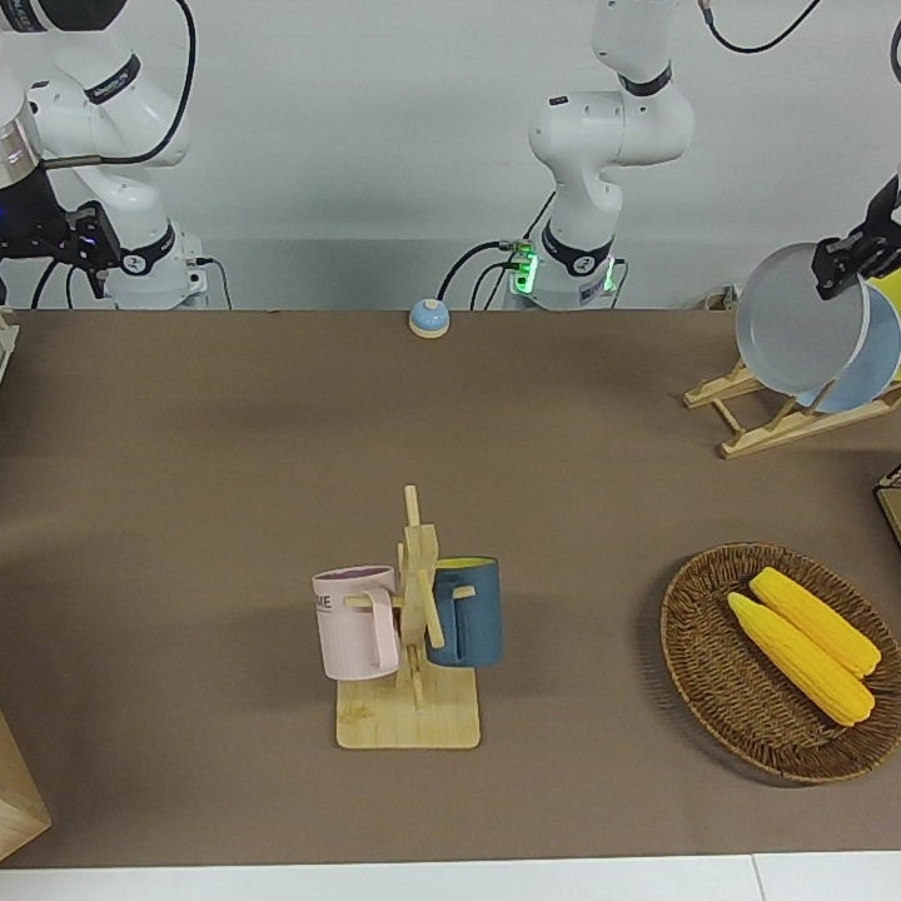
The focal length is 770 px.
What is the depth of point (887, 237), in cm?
80.1
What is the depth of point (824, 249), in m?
0.845
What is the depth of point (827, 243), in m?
0.844
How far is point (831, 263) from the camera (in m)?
0.845
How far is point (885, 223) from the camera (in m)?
0.795
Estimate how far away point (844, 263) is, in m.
0.874
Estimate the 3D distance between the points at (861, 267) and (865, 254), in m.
0.018
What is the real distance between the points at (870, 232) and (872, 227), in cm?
0.5
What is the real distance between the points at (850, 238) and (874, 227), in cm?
2.9
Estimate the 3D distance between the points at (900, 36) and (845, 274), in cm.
25.0
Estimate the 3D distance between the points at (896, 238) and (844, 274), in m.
0.083
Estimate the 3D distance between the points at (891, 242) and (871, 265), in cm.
7.3
